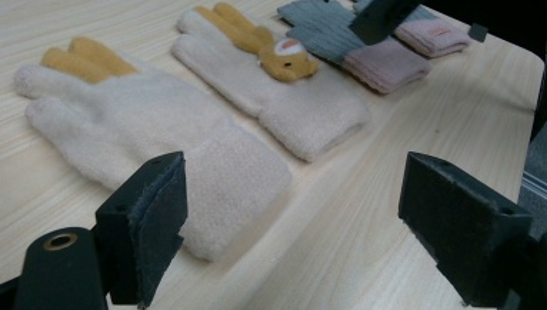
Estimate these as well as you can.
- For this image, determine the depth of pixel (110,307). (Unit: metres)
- I'd estimate 0.132 metres.
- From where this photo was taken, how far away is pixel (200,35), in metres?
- The camera is 0.280 metres from pixel (200,35).
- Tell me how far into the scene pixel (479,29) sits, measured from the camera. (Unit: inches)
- Roughly 16.0 inches.
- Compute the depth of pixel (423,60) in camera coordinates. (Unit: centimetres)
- The depth is 29.3 centimetres.
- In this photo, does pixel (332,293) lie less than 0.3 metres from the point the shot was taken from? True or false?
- true
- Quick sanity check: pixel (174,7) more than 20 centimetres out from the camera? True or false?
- true
